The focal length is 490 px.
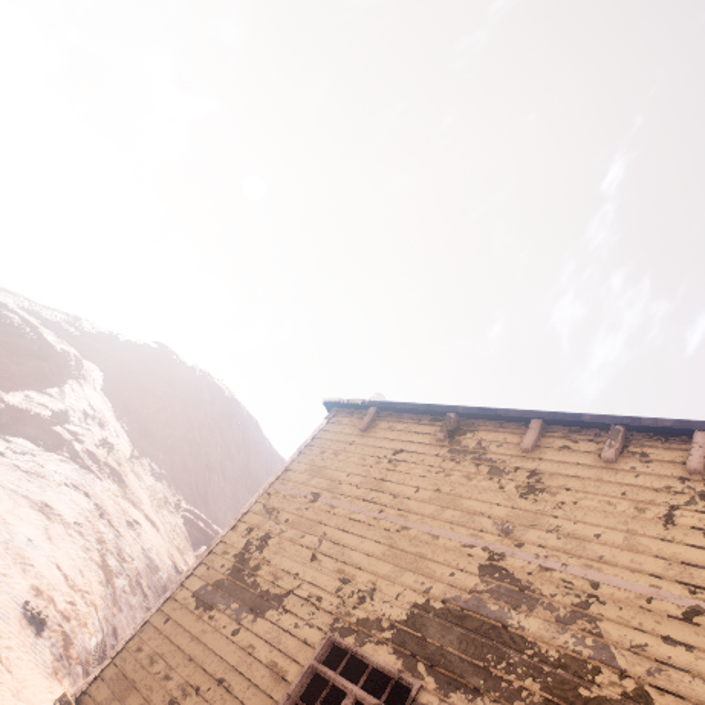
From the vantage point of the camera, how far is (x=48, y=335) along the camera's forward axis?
1305 inches

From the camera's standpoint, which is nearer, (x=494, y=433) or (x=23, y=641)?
(x=494, y=433)

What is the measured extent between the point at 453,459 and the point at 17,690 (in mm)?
9507

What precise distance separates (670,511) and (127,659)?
24.0 feet

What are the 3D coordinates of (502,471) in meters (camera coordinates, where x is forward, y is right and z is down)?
(6.34, 2.05, 1.65)

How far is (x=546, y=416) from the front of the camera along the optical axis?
21.3 ft

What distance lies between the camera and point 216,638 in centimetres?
629

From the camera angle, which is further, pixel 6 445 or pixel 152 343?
pixel 152 343

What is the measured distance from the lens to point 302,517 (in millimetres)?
7586

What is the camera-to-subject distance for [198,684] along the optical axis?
228 inches

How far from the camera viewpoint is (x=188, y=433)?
44.7m

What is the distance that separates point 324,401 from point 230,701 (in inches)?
220

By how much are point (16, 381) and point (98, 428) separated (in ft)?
16.1

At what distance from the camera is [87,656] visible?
1202 cm

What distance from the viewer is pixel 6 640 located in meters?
10.2

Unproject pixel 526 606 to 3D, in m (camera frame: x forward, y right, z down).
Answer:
(4.61, 1.78, 2.61)

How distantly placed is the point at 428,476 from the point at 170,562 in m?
19.2

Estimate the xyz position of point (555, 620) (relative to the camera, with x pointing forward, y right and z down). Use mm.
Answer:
(4347, 1981, 2619)

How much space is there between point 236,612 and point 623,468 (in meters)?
5.39

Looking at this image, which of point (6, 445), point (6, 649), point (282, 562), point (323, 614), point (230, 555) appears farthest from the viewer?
point (6, 445)

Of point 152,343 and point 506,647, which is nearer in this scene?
point 506,647

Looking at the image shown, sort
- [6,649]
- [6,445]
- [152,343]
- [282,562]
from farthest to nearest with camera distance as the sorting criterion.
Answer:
[152,343] > [6,445] > [6,649] > [282,562]

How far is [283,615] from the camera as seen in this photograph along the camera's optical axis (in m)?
6.07
